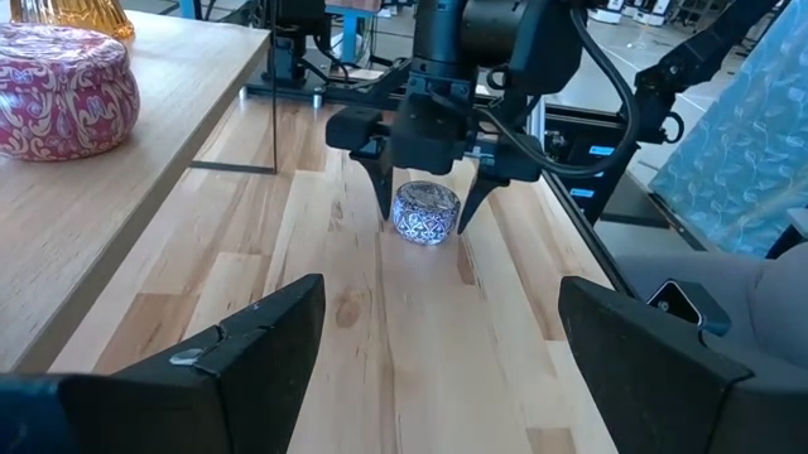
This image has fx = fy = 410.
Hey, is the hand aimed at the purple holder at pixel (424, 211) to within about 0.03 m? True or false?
false
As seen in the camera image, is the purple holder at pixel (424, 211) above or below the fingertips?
above
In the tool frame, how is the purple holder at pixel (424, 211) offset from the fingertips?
right by 0.005 m, then down by 0.054 m, then forward by 0.257 m
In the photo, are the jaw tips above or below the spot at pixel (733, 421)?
above
